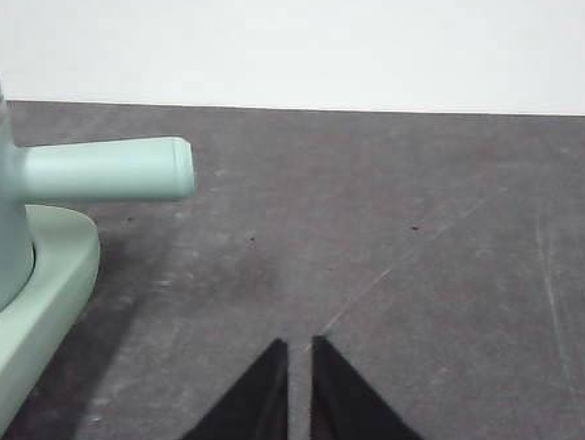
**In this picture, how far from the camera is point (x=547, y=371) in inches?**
12.6 inches

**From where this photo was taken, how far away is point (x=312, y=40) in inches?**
26.7 inches

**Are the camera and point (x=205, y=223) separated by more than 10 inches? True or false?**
true

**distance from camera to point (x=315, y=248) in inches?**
17.0 inches

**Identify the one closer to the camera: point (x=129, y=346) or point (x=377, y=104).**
point (x=129, y=346)

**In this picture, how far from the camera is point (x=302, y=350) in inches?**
13.2 inches

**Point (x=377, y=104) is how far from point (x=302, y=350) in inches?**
17.2 inches

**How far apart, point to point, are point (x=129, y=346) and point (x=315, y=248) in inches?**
6.0 inches

